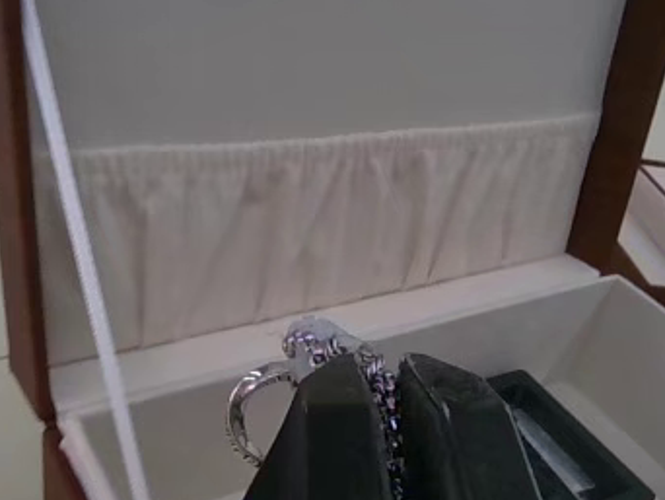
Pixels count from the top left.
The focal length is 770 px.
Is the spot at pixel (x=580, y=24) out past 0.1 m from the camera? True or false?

true

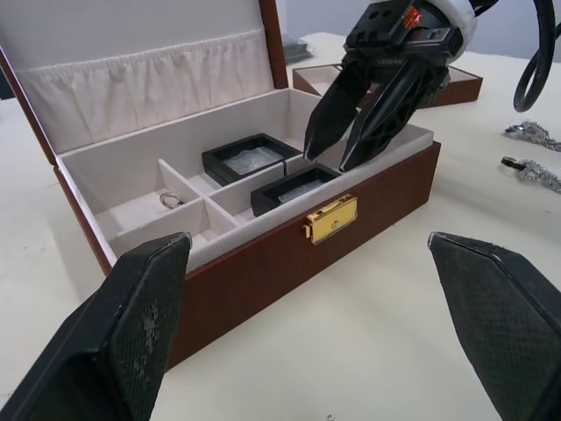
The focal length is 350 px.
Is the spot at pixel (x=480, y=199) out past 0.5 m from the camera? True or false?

false

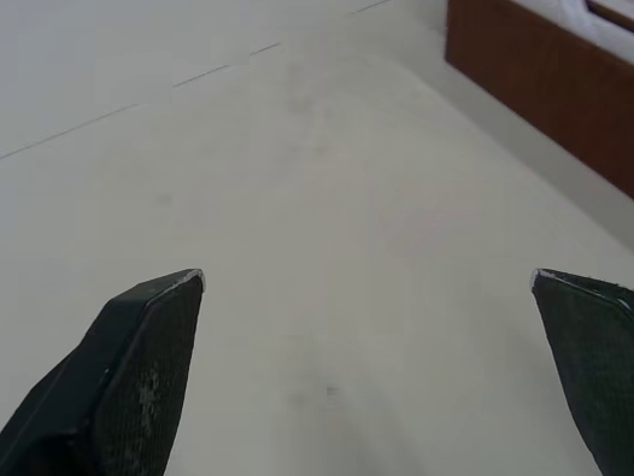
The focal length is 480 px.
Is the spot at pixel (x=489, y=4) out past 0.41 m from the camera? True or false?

false

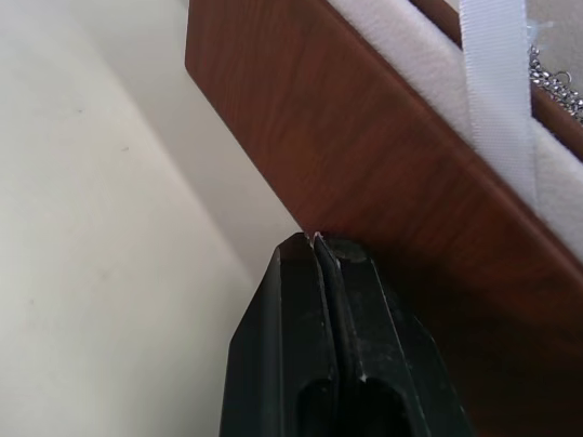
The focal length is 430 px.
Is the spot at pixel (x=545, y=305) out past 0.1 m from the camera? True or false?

false

